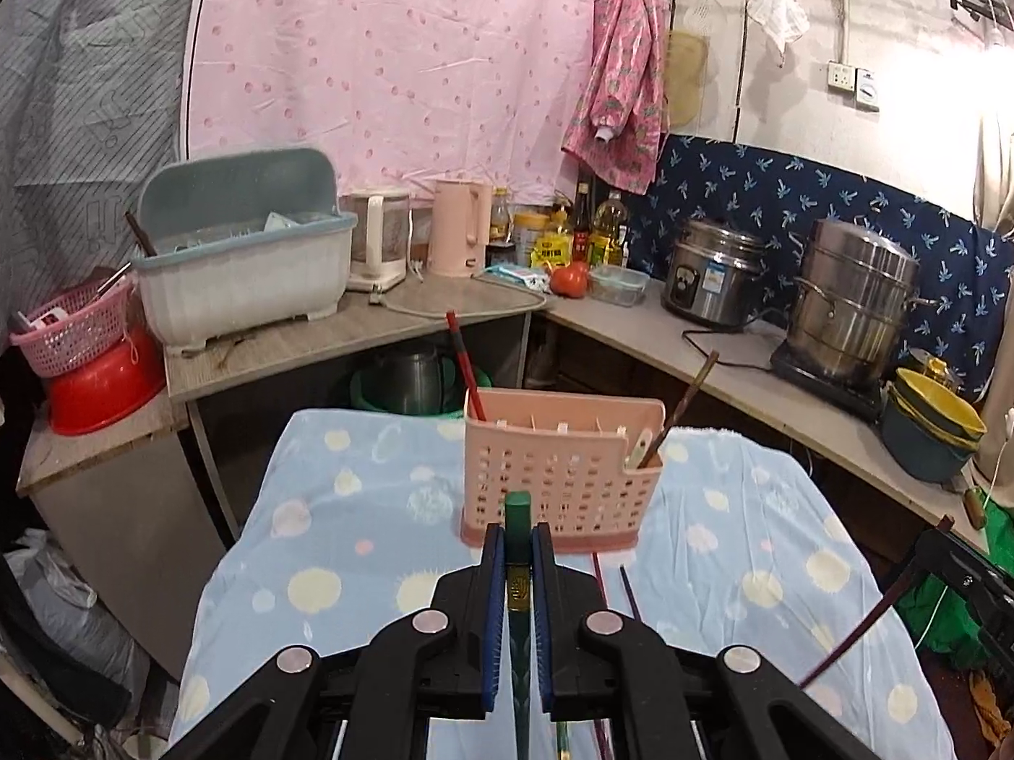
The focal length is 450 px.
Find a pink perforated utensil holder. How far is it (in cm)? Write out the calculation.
Location: (590, 500)
Opposite edges: (464, 466), (658, 479)
Apparent span = √((658 - 464)² + (479 - 466)²) = 194 px
Actual span ≈ 18.2 cm
Distance = focal length × actual span / apparent span = 450 × 18.2 / 194 = 42.2 cm
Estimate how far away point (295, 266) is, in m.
0.651
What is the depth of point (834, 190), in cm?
86.9
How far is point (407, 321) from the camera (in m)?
0.784
